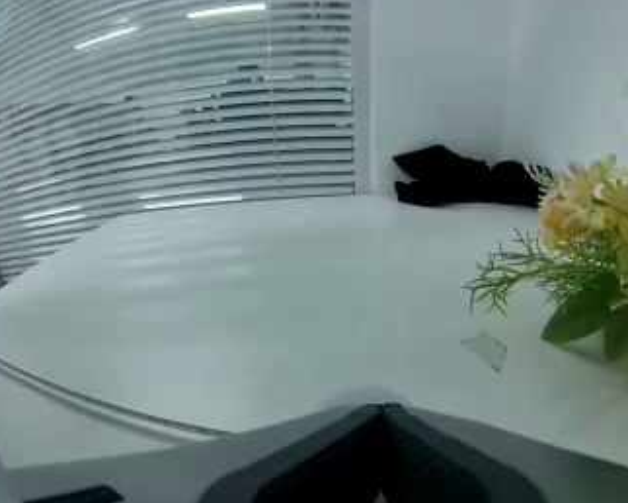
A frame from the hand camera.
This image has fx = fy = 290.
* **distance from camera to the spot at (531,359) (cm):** 13
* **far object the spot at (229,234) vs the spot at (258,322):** spot at (229,234)
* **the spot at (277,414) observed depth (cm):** 14
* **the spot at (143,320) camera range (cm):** 23
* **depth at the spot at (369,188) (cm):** 56
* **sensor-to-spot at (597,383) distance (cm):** 10
